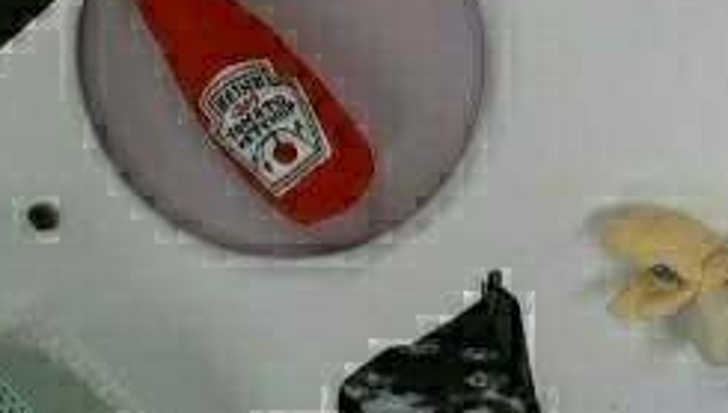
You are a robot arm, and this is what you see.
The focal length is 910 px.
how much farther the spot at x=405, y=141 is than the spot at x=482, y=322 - 0.430m.
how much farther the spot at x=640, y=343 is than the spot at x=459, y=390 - 0.459m.
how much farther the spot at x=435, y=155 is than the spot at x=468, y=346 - 0.438m.
